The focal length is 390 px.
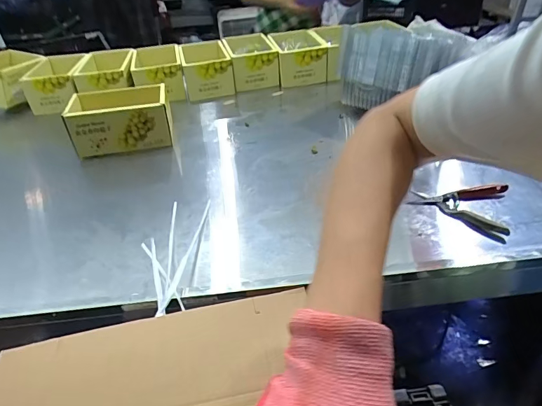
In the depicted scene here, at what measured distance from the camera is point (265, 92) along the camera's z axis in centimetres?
124.7

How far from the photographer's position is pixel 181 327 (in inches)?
15.54

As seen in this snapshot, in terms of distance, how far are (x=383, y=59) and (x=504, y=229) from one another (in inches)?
20.14

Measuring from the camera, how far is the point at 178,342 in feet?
1.254

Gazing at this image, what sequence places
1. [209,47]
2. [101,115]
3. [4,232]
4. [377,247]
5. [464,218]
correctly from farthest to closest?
[209,47] → [101,115] → [4,232] → [464,218] → [377,247]

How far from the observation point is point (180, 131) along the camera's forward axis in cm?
104.0

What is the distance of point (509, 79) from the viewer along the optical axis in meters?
0.234

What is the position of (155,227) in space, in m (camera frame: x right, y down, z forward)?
(-0.209, 0.045, 0.708)

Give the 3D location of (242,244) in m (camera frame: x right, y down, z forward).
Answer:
(-0.048, 0.071, 0.671)

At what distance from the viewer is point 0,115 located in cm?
125.5

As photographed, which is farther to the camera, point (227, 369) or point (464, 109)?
point (227, 369)

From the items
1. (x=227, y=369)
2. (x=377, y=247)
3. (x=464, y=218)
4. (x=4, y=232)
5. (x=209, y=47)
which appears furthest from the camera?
(x=209, y=47)

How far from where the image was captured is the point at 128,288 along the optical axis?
0.579m

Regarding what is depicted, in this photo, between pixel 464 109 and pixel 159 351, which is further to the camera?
pixel 159 351

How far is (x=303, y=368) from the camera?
20.2 centimetres

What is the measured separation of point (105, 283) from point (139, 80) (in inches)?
31.91

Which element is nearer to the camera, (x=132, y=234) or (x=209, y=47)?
(x=132, y=234)

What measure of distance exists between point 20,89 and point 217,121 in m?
0.637

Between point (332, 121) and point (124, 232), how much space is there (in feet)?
1.887

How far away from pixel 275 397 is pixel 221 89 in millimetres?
1123

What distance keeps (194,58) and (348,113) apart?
50.6 cm

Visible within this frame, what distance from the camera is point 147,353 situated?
0.374 m

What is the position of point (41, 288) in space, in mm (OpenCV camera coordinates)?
(-347, 130, 591)
